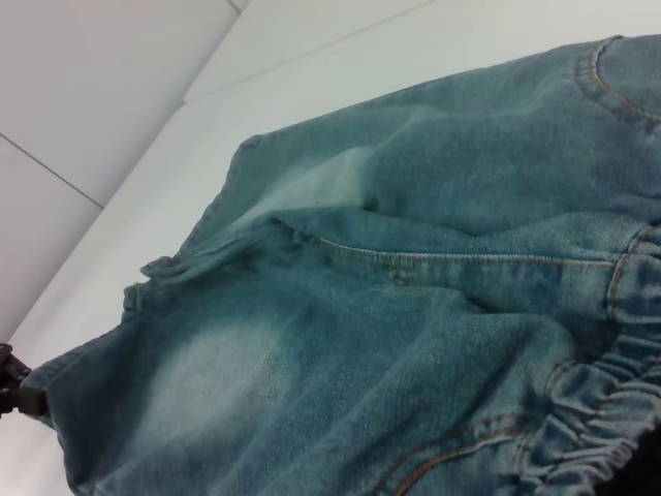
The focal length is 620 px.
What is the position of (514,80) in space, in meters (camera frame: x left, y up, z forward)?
(-0.095, 0.090, 0.337)

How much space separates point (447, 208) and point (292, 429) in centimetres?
14.2

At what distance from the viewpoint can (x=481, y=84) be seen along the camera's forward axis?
36.3 centimetres

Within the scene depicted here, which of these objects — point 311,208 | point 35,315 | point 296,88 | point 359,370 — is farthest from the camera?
point 35,315

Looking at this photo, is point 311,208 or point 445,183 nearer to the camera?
point 445,183

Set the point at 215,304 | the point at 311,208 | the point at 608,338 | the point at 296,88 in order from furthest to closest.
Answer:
the point at 296,88, the point at 215,304, the point at 311,208, the point at 608,338

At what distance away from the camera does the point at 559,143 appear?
0.284m

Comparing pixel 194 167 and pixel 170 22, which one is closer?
pixel 194 167

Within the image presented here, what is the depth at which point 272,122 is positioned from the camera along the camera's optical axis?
2.134 ft

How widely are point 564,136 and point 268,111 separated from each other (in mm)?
443

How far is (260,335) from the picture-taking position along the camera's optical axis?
0.413m

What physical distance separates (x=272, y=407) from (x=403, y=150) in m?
0.166

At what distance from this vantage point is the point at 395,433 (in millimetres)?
252

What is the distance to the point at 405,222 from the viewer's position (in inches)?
13.73

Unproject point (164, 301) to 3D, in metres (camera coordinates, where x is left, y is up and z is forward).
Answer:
(0.147, -0.044, 0.534)

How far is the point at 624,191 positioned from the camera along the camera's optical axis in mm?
254

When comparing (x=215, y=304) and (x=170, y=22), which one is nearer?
(x=215, y=304)

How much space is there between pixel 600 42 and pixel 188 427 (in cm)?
32.6

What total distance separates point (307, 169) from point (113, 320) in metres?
0.260

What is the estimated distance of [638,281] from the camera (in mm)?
223

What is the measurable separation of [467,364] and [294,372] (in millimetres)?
145

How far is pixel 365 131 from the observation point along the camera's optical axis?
0.460m

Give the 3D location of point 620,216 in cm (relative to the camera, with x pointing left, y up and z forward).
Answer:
(-10.9, 1.3, 24.3)
